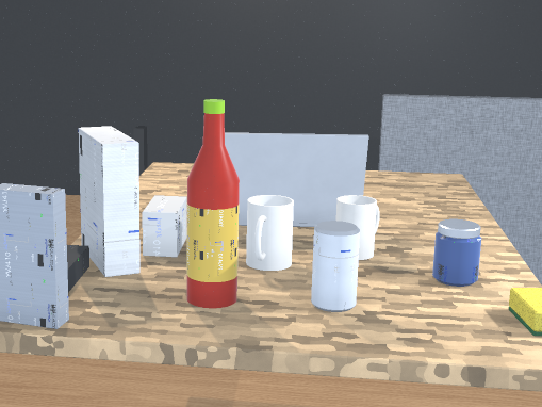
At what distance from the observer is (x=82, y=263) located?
134.4 centimetres

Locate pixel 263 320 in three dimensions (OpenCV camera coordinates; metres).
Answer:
(-0.011, 0.166, 1.197)

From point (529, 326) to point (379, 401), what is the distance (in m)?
1.47

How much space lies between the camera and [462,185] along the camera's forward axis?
6.741 feet

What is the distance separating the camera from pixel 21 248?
1118 mm

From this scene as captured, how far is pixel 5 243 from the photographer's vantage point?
1122 millimetres

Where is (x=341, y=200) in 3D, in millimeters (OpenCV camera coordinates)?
(124, -5, 1504)

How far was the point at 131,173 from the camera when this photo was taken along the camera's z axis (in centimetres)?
132.1

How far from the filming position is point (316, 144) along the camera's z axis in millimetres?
1583

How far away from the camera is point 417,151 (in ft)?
8.90

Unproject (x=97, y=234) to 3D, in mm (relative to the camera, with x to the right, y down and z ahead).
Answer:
(-286, 52, 1369)

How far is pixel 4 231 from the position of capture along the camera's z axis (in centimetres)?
111.8

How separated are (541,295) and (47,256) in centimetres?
69.9

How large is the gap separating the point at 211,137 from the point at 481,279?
0.52 meters

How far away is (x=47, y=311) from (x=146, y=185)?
85.4 cm

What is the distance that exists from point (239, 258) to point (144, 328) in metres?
0.34

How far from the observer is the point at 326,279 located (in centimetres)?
122.4

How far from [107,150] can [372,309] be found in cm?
47.1
